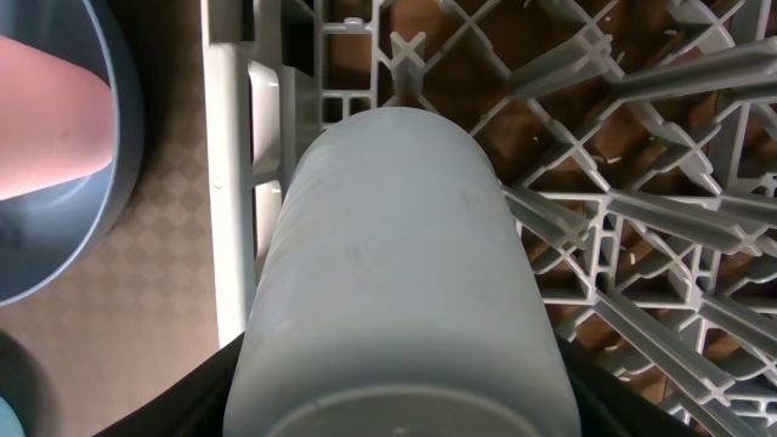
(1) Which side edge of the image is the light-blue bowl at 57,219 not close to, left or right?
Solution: right
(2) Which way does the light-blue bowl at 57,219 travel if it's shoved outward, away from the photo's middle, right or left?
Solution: left
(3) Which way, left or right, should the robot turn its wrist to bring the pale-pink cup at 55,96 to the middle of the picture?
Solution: left
